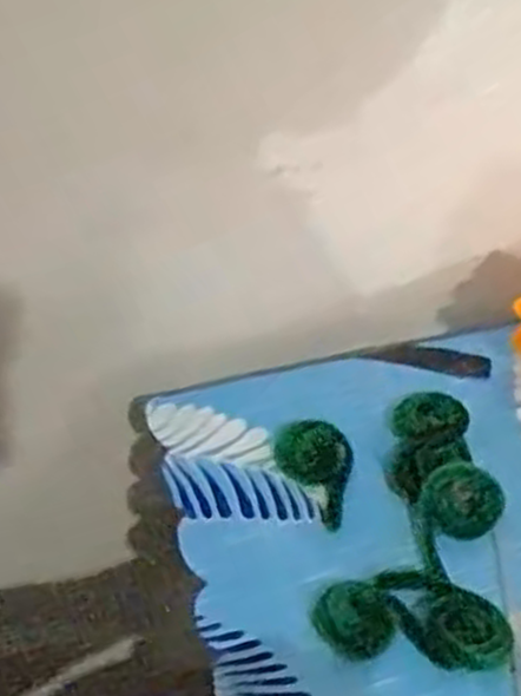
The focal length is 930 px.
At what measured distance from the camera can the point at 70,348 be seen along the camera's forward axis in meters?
0.49

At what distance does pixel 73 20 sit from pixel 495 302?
308 millimetres

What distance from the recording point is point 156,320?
0.49 metres

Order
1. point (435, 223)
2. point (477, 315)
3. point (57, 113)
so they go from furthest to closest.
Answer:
point (477, 315)
point (435, 223)
point (57, 113)

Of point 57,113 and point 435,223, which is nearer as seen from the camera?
point 57,113

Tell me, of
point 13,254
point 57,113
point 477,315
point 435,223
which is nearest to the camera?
point 57,113

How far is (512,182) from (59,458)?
29.4 centimetres

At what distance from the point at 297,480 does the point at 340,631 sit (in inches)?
3.20

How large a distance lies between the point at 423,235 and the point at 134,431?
198mm

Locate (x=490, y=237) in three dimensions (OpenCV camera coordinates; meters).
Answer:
(0.126, -0.059, 0.510)

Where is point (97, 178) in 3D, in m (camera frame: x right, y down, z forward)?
(-0.069, -0.070, 0.413)

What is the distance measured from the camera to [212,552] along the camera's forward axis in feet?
1.35

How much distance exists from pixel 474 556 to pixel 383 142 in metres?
0.20

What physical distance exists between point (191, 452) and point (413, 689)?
15.6 centimetres

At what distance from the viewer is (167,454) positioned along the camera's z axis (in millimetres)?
452

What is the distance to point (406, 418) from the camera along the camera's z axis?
0.45 metres

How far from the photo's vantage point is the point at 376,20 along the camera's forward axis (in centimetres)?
41.0

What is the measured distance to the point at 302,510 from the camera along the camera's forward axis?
42.5 centimetres

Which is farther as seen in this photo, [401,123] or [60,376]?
[60,376]

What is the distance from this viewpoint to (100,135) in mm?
391

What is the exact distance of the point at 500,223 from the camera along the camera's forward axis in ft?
1.65

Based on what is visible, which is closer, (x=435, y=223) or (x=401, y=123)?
(x=401, y=123)

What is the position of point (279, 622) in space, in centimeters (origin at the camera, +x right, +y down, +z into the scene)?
(0.8, 11.7, 38.6)
